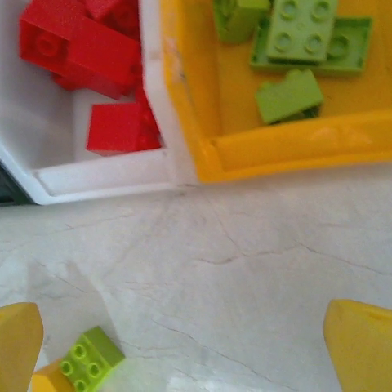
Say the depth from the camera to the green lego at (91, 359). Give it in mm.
209
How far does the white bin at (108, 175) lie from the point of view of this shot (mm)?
197
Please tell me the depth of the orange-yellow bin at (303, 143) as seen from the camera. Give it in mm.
162
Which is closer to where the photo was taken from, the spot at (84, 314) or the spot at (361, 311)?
spot at (361, 311)
